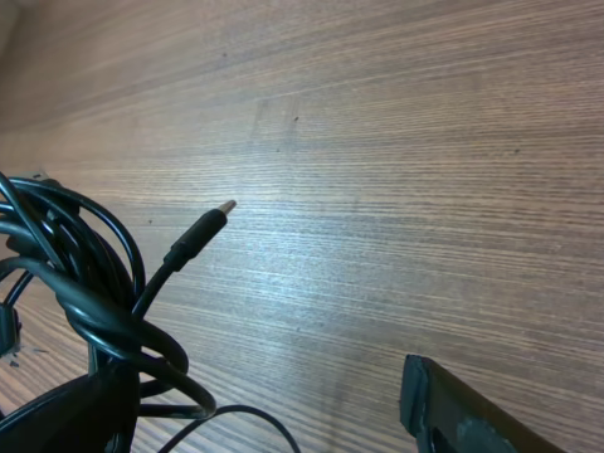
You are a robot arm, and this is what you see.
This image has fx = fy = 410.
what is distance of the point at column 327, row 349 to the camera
Relative to the camera, the point at column 327, row 349 sits at a depth of 10.1in.
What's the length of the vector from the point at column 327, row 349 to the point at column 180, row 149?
Measured point to point, the point at column 327, row 349 and the point at column 180, row 149 are 9.3in apart.
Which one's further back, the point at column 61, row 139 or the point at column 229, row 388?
Of the point at column 61, row 139 and the point at column 229, row 388, the one farther from the camera is the point at column 61, row 139.
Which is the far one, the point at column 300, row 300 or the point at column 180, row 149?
Out of the point at column 300, row 300 and the point at column 180, row 149, the one further from the camera is the point at column 180, row 149.
